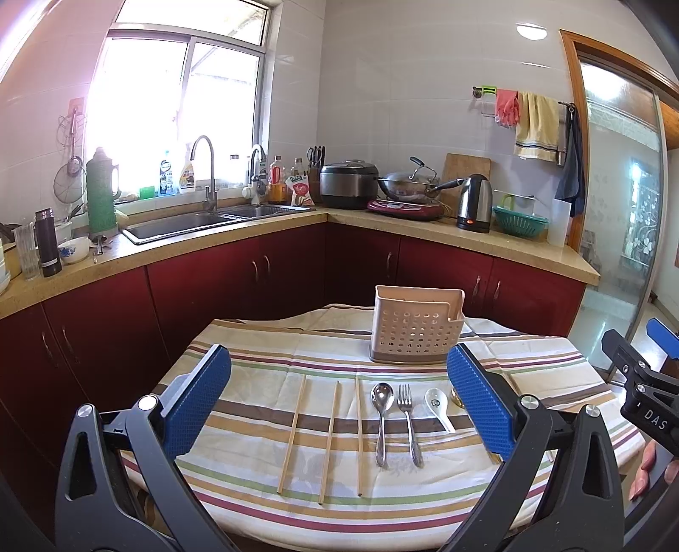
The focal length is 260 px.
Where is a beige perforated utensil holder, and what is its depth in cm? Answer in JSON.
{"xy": [417, 331], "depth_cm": 47.2}
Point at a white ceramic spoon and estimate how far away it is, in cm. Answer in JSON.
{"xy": [439, 408], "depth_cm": 38.0}
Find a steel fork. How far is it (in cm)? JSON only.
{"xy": [408, 423], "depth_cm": 35.5}
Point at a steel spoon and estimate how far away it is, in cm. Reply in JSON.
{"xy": [381, 418], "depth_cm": 36.4}
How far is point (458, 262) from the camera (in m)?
0.84
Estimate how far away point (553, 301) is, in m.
0.67
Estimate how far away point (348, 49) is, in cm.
135.1
